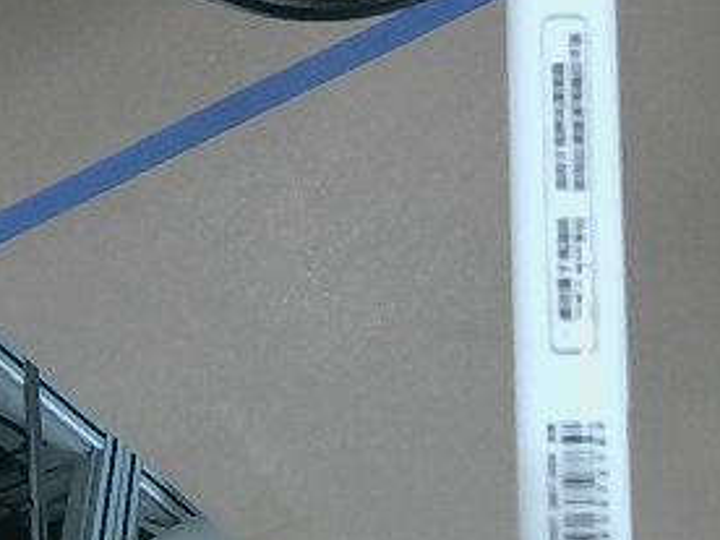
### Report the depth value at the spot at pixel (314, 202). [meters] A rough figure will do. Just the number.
0.40

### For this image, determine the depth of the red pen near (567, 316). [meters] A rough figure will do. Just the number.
0.15

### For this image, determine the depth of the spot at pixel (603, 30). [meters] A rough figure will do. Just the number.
0.15

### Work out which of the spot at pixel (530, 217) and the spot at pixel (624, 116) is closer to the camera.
spot at pixel (530, 217)

